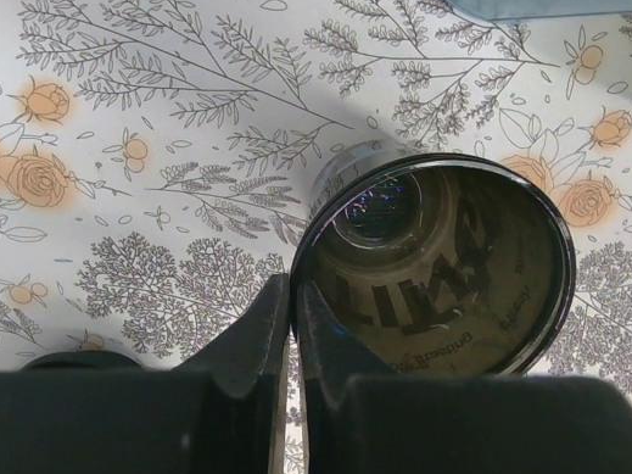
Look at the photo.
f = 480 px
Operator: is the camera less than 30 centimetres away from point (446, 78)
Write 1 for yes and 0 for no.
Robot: 1
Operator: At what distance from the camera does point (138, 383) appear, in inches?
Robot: 1.3 inches, roughly.
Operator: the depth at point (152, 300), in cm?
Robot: Estimated at 25.8 centimetres.
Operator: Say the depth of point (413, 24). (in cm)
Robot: About 21.5 centimetres from the camera.
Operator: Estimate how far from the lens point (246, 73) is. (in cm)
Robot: Looks like 21.7 centimetres.
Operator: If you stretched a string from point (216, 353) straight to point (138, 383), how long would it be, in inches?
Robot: My estimate is 2.1 inches.
